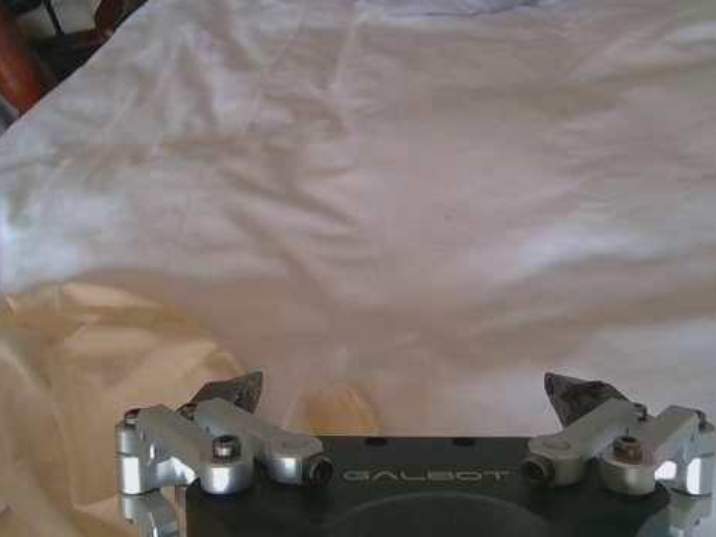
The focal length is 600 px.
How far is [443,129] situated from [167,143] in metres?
0.32

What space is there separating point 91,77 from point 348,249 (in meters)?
0.69

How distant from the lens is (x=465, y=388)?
0.35 metres

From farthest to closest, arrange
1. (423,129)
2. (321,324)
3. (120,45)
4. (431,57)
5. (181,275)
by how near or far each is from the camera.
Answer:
(120,45)
(431,57)
(423,129)
(181,275)
(321,324)

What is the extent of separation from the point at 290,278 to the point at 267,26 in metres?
0.64

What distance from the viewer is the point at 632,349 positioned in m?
0.34

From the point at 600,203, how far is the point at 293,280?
0.780ft

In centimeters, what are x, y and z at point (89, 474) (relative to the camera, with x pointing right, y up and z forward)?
(-15.1, -11.6, 34.5)

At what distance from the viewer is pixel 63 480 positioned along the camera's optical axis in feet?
1.14

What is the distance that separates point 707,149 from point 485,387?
27.1 cm

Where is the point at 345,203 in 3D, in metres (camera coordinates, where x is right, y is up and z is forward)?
(-0.010, 0.057, 0.523)

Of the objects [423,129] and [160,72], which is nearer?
[423,129]

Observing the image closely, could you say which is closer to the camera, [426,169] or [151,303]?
[151,303]

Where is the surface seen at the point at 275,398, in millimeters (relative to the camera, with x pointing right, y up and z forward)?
(-52, -81, 381)

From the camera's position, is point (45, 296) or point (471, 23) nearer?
point (45, 296)

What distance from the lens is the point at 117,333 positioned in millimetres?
414

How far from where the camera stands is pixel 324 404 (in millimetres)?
350

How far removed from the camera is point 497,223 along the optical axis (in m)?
0.46

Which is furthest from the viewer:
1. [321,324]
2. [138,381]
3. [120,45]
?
[120,45]

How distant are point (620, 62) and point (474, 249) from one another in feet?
0.97

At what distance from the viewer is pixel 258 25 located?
0.97 m

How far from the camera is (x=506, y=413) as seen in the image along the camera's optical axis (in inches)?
12.97

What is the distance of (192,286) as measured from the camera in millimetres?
479
